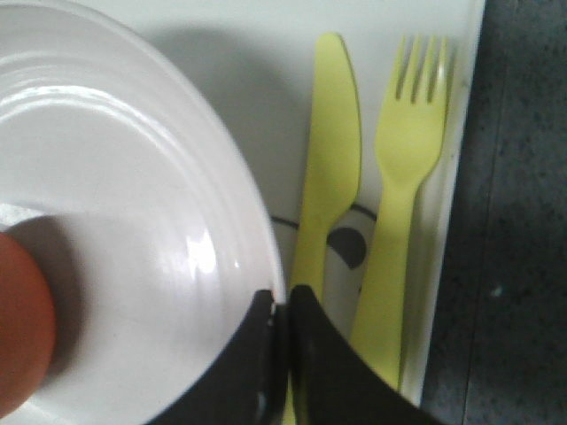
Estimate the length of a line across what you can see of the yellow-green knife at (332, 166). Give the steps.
True size ~ 2.2 cm
Opposite edges: (307, 164), (360, 170)
Size in pixels = sqrt((360 - 307)**2 + (170 - 164)**2) = 53 px
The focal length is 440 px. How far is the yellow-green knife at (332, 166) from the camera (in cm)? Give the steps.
Distance from the camera = focal length * true size / size in pixels = 440 * 2.2 / 53 = 18.3 cm
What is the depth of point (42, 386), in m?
0.174
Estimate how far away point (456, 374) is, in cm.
16.5
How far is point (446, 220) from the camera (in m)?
0.162
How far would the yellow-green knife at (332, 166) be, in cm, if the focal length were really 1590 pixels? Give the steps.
Distance from the camera = focal length * true size / size in pixels = 1590 * 2.2 / 53 = 66.0 cm
